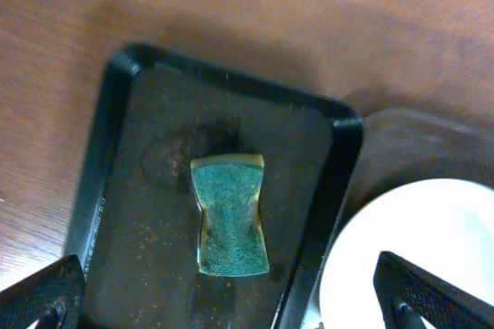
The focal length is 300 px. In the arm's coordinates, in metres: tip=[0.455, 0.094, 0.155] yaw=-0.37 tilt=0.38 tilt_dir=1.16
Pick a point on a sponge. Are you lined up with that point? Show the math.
Sponge: pixel (227, 175)
Spot straight below the gripper: (228, 195)
Offset right in the image ≈ -0.001 m
Offset up in the image ≈ 0.016 m
Image right, in the arm's axes = (cos(yaw), sin(yaw)) = (cos(-0.37), sin(-0.37)) = (0.932, -0.362)
Image up, in the arm's axes = (-sin(yaw), cos(yaw)) = (0.362, 0.932)
Move = offset right × image right + offset up × image up = -0.001 × (0.932, -0.362) + 0.016 × (0.362, 0.932) = (0.005, 0.015) m
Goal = tip + move = (0.455, 0.094) + (0.005, 0.015) = (0.460, 0.109) m
Distance to move = √(0.005² + 0.015²) = 0.016 m
Lined up (within 0.02 m)? 0.016 < 0.02, so yes
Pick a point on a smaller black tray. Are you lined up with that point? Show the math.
Smaller black tray: pixel (185, 110)
Spot straight below the gripper: (228, 195)
Offset right in the image ≈ -0.036 m
Offset up in the image ≈ 0.067 m
Image right, in the arm's axes = (cos(yaw), sin(yaw)) = (cos(-0.37), sin(-0.37)) = (0.932, -0.362)
Image up, in the arm's axes = (-sin(yaw), cos(yaw)) = (0.362, 0.932)
Move = offset right × image right + offset up × image up = -0.036 × (0.932, -0.362) + 0.067 × (0.362, 0.932) = (-0.009, 0.075) m
Goal = tip + move = (0.455, 0.094) + (-0.009, 0.075) = (0.446, 0.169) m
Distance to move = √((-0.009)² + 0.075²) = 0.076 m
Lined up (within 0.02 m)? 0.076 ≥ 0.02, so no
